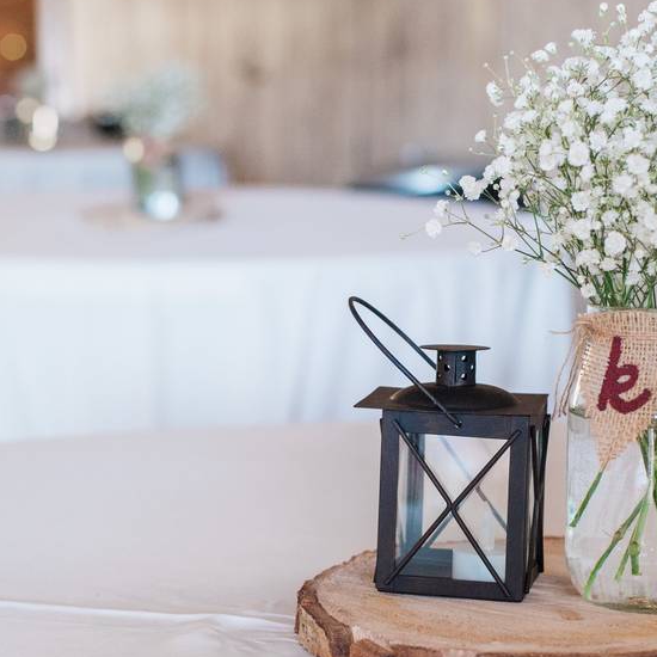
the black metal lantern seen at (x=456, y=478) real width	9 cm
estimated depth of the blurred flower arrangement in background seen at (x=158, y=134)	372 cm
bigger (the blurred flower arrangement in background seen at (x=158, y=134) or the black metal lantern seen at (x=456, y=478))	the blurred flower arrangement in background
